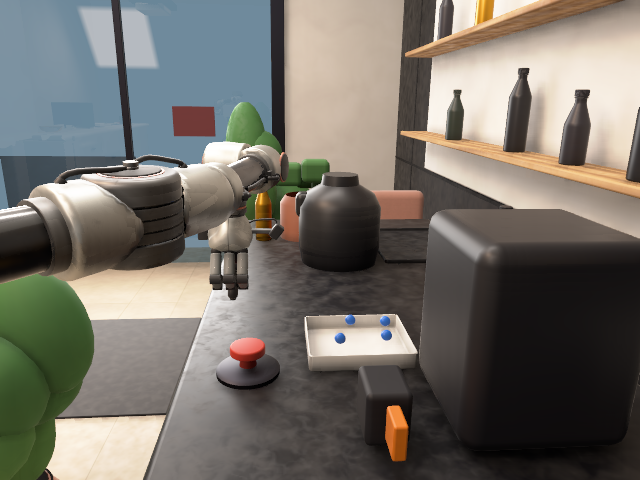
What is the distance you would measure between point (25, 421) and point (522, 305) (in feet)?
3.99

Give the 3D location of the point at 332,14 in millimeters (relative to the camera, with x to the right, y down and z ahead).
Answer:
(93, -1677, 3587)

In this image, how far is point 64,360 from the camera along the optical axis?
125.2 cm

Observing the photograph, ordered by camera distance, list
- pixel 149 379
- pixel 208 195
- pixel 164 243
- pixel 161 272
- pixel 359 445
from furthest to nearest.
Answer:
pixel 161 272 > pixel 149 379 > pixel 359 445 > pixel 208 195 > pixel 164 243

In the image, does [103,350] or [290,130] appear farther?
[290,130]

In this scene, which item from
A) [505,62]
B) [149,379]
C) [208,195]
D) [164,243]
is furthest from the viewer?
[149,379]

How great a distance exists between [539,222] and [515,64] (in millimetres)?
1104

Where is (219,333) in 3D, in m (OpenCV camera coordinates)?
(-0.222, 0.206, 1.065)

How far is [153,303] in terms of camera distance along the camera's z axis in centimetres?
331.9

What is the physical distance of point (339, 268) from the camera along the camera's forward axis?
57.37 inches

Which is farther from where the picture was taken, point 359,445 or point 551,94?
point 551,94

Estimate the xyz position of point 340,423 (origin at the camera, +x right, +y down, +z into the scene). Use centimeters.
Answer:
(3.3, 29.3, 77.1)

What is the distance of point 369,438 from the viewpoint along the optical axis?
711mm

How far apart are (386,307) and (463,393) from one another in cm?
52.9

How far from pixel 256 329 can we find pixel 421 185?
2.25 m

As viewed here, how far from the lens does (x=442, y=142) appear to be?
1957 millimetres

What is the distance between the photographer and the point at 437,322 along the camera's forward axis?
0.80 metres

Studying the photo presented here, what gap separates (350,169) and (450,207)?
57.46 inches

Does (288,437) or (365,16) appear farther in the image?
(365,16)

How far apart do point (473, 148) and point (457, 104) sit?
0.38 meters

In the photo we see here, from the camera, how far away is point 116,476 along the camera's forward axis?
1789 millimetres

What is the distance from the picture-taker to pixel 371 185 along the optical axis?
396.5cm

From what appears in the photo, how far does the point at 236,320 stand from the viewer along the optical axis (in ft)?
3.71
